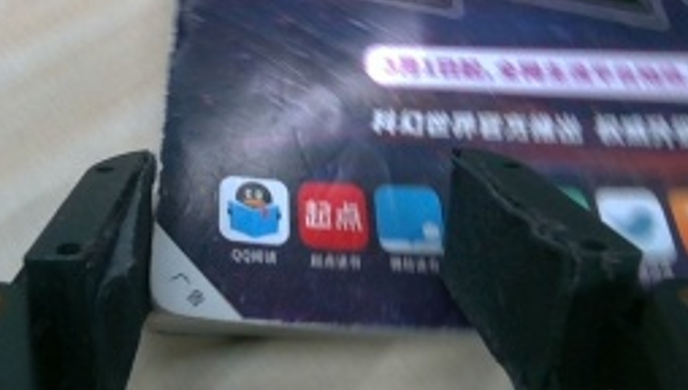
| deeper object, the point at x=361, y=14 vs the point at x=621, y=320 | The point at x=361, y=14 |
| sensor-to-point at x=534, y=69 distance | 5 in |
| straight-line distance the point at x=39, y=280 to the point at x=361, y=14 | 3 in |
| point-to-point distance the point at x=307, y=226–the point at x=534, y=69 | 2 in |
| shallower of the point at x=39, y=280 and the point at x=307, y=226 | The point at x=39, y=280 |
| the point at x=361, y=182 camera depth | 4 in |
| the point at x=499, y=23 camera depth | 5 in |
